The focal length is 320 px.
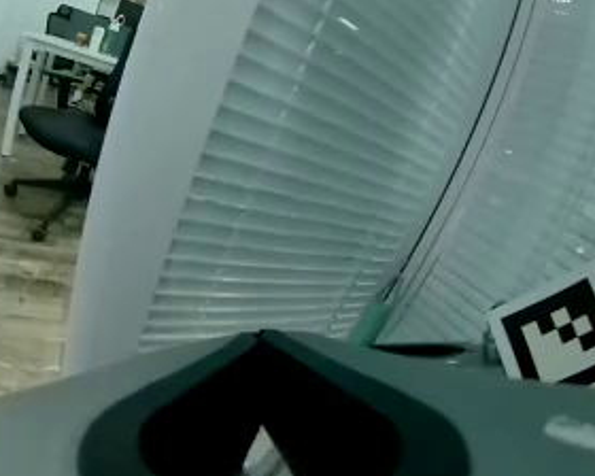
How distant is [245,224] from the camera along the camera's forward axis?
0.333 m

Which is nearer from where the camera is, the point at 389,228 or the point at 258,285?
the point at 258,285

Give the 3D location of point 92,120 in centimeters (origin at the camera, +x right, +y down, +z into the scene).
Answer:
(-102.1, -56.9, 132.1)

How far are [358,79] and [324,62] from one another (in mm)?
50

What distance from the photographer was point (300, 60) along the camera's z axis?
267 mm

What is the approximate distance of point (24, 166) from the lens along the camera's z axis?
146.5 cm

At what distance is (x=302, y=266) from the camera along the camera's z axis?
16.53 inches

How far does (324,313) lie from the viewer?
1.643ft

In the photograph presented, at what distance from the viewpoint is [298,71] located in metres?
0.271

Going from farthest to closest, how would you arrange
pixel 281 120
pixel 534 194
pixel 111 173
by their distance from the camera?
pixel 534 194 > pixel 281 120 > pixel 111 173

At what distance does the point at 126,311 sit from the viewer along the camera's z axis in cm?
28.0

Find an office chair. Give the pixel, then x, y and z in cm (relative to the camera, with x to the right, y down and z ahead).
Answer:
[54, 143], at (-96.1, -34.9, 100.9)

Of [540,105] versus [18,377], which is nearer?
[540,105]

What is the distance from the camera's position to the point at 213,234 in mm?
317

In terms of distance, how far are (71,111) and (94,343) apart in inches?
61.91

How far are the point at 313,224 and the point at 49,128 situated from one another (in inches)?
50.12

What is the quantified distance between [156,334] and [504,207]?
503 millimetres

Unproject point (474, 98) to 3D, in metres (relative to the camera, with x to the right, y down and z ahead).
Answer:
(0.272, -0.198, 0.428)
